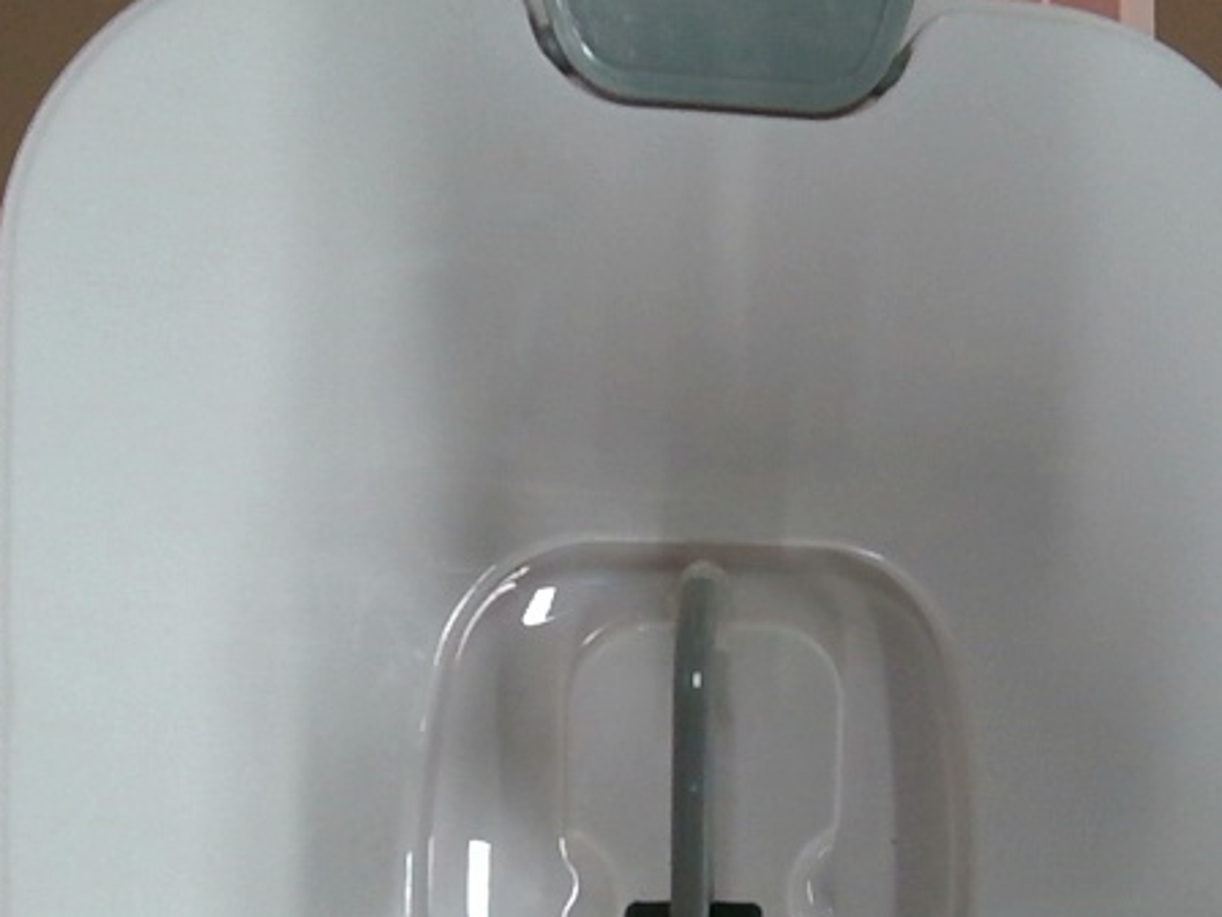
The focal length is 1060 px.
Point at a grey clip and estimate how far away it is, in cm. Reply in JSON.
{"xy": [666, 12], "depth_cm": 15.9}
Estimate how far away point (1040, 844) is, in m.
0.189
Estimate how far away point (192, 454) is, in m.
0.164
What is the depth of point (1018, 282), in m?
0.175
